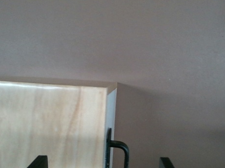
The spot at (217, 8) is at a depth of 0.41 meters.
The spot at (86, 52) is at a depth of 0.44 meters.
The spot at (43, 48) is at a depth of 0.45 meters.
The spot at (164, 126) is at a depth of 0.43 meters.
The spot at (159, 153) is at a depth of 0.43 meters.
